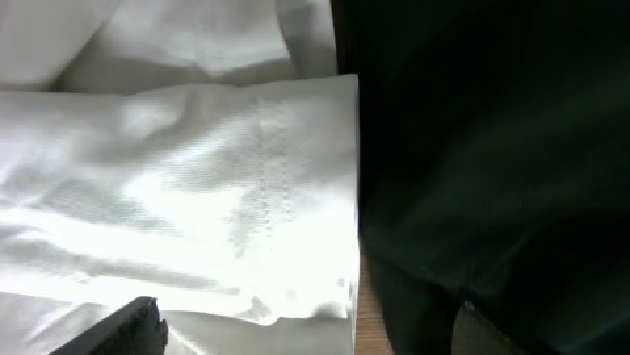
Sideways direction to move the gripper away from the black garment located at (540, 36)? Left.
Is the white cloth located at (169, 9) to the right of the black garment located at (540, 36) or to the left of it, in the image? Left.
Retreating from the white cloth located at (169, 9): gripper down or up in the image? Down.
